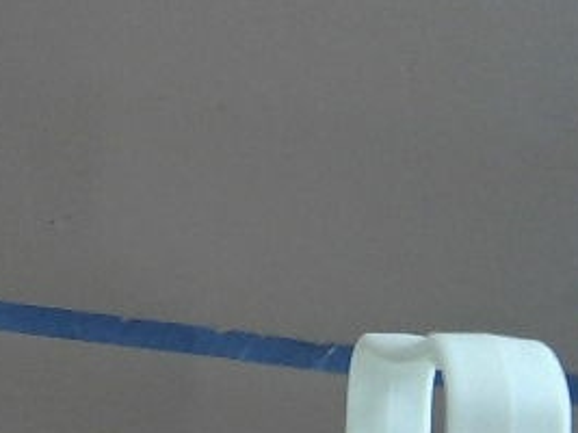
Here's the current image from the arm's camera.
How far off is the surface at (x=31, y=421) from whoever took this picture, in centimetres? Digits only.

33.6

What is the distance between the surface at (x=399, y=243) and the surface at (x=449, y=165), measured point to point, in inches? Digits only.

1.4

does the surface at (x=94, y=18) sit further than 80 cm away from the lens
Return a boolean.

false

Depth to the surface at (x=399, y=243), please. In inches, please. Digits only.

14.6

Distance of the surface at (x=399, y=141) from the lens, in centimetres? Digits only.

37.7

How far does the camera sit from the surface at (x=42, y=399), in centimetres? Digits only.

33.8

